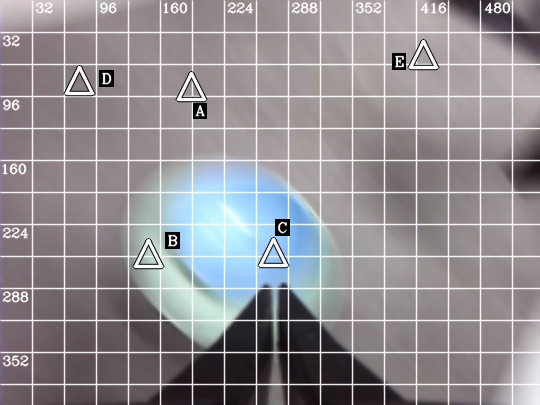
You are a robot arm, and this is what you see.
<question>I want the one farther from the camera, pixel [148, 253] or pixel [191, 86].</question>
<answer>Pixel [191, 86]</answer>
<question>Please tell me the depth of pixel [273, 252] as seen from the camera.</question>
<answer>16.2 inches</answer>
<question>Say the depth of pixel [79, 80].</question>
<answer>22.4 inches</answer>
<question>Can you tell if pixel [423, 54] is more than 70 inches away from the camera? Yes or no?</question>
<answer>No</answer>
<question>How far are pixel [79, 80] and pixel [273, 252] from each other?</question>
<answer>15.8 inches</answer>
